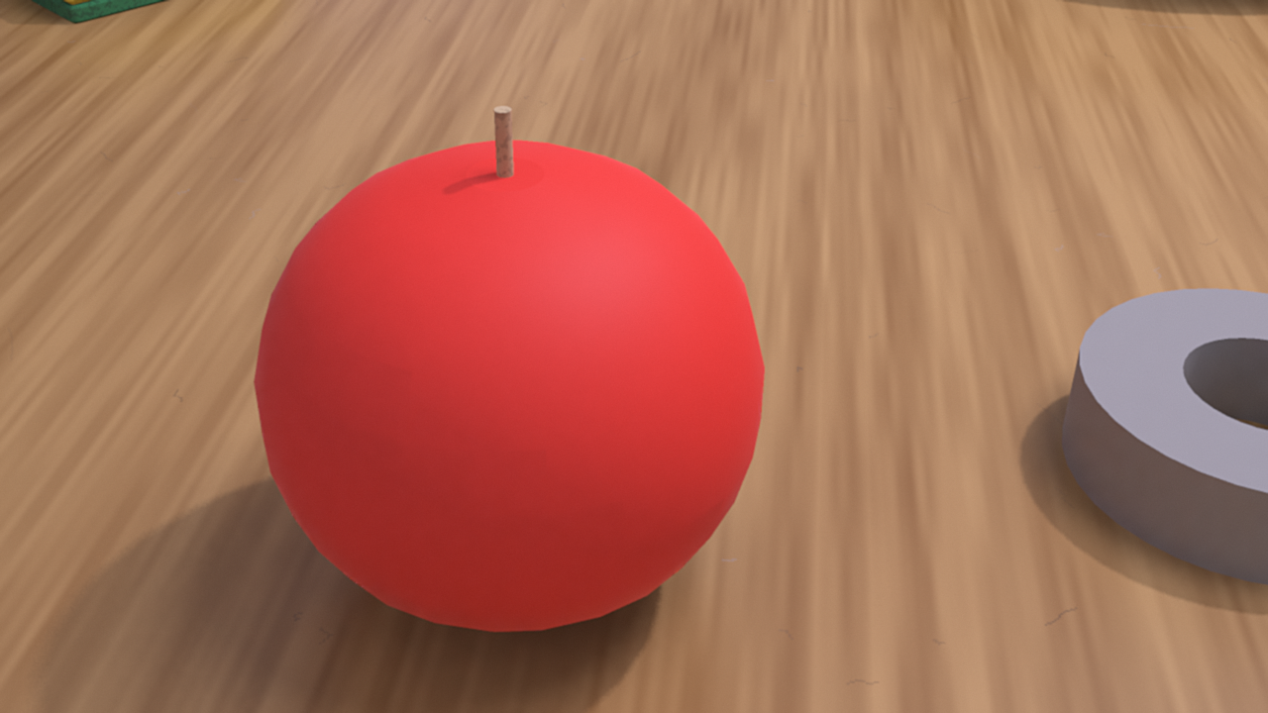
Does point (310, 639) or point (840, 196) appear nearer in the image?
point (310, 639)

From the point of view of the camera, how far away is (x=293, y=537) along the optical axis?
0.256 meters

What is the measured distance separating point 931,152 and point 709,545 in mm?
178

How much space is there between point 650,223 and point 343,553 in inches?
2.59

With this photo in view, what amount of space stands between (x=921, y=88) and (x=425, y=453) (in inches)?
10.96

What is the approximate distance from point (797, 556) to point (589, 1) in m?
0.286

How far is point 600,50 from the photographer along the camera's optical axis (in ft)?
1.488

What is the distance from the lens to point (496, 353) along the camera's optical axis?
0.193 metres

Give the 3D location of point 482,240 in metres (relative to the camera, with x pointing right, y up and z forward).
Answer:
(-0.021, 0.016, 0.200)

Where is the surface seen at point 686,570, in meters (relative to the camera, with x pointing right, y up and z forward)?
(0.009, -0.037, 0.250)

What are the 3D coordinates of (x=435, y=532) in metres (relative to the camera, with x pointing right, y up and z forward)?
(-0.027, -0.024, 0.199)

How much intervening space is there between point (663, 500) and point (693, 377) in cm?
1.8

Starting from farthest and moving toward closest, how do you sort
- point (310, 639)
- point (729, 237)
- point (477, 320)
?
point (729, 237) → point (310, 639) → point (477, 320)

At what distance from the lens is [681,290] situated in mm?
206

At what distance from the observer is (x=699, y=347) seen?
8.08 inches

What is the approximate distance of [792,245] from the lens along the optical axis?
0.349m

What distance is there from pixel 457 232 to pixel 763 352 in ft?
0.396

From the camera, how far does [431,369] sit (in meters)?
0.193

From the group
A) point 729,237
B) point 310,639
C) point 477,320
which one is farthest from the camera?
point 729,237

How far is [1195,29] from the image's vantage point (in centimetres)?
47.6

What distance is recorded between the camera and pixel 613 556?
0.205 metres

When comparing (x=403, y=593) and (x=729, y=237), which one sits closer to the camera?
(x=403, y=593)
